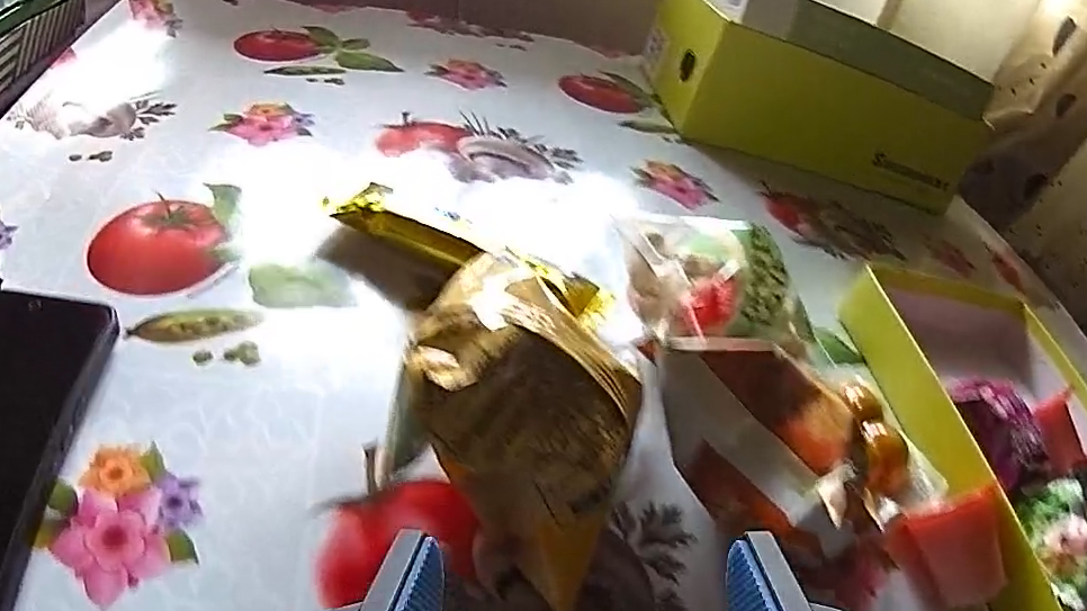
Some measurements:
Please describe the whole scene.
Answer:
A table is covered with a white cloth printed with tomatoes, flowers and pea pods. A shiny gold packet lies near the middle with other wrapped items to its right, and there are yellow-green boxes along the right side. A dark, phone-like object is at the left edge, and two blue-and-grey gripper fingers show at the bottom.
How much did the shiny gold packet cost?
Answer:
Can't tell from the photo.
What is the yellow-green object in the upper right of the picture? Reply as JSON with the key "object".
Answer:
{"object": "box"}
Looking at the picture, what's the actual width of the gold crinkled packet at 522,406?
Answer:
74 millimetres
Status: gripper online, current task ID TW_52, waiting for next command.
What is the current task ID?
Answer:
The current task ID is TW_52.
